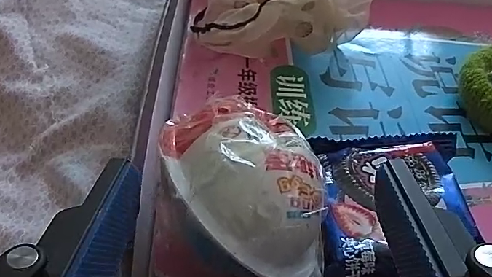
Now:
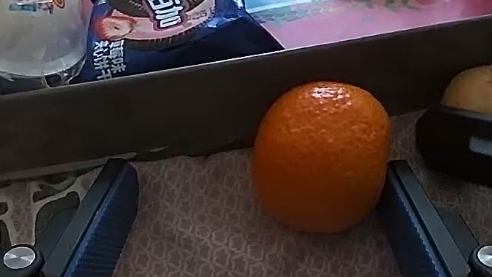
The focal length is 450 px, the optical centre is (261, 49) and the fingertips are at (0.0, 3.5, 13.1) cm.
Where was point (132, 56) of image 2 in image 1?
[382, 263]
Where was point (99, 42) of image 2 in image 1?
[345, 239]
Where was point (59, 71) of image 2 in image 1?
[312, 273]
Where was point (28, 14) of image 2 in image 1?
[303, 222]
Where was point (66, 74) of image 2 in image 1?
[322, 272]
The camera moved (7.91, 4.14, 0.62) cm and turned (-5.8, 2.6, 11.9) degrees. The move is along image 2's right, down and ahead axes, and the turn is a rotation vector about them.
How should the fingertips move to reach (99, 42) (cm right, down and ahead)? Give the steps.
Match in image 1: (345, 239)
Lens distortion: large, but it has little effect on this depth
With the camera's turn undone = (345, 239) rotated by (5.8, -2.6, -11.9) degrees = (353, 168)
Disparity in x = 353 - 99 = 254 px
Pixels from centre = 353 - 261 = 92 px
Depth = (focal length * move right - pixels from centre * move ahead) / disparity = (450 * 7.91 - 92 * 0.62) / 254 = (3559.5 - 57.04) / 254 = 3502.46 / 254 = 13.8 cm
Right of the camera: about -5.2 cm
Down from the camera: about -0.2 cm
Offset = (right, down, depth) - fingertips = (-5.2, -0.2, 13.8) - (0.0, 3.5, 13.1) = (-5.2, -3.7, 0.7) cm
Is that point where the fingertips would close? no
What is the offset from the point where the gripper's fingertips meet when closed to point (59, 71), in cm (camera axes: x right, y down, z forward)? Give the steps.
Match in image 1: (312, 273)
Lens distortion: too large to triangulate
Estimated depth: about 11.9 cm
Right of the camera: about -5.8 cm
Down from the camera: about 0.6 cm
Offset = (right, down, depth) - fingertips = (-5.8, 0.6, 11.9) - (0.0, 3.5, 13.1) = (-5.8, -2.9, -1.2) cm
Is that point where the fingertips would close? no
